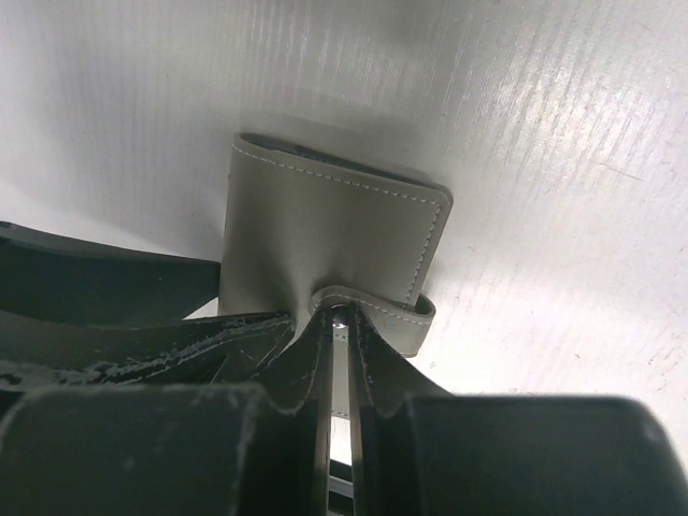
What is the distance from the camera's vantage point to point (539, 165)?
0.443 ft

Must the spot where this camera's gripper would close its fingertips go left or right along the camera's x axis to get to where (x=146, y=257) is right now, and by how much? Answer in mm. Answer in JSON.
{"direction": "left", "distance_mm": 69}

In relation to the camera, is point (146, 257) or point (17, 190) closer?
point (146, 257)

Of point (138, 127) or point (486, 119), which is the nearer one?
point (486, 119)

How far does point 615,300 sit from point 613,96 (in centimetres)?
7.1

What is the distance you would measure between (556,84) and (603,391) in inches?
4.74

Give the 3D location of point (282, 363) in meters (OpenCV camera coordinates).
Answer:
(-0.015, 0.022, 0.090)

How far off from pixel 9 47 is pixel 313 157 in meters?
0.116

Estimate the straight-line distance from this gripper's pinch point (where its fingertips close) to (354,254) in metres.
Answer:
0.020

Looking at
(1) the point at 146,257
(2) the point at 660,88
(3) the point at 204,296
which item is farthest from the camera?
(3) the point at 204,296

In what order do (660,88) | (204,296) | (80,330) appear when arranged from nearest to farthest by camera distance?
1. (80,330)
2. (660,88)
3. (204,296)

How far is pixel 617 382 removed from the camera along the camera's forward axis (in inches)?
6.45

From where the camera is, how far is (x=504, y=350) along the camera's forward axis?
0.167 m

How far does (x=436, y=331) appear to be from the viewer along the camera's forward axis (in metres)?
0.168

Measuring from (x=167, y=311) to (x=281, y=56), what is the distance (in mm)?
101

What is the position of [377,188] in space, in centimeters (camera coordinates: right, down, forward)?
(0.9, -2.3, 13.6)

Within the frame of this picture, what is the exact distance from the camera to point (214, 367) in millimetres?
117

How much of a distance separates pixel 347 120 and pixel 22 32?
0.392ft

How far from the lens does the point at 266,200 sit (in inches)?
5.69

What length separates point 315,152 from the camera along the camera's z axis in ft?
0.480

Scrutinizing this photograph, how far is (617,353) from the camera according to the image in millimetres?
158

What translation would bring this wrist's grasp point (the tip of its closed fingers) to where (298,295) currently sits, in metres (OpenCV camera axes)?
(-0.018, -0.004, 0.007)

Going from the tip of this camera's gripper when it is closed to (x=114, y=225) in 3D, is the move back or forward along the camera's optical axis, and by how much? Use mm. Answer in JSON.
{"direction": "forward", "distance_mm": 24}

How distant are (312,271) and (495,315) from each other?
72 mm

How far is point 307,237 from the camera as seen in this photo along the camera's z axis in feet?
0.480

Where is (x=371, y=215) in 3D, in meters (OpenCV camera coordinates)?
(0.007, -0.015, 0.139)

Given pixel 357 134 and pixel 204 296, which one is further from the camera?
pixel 204 296
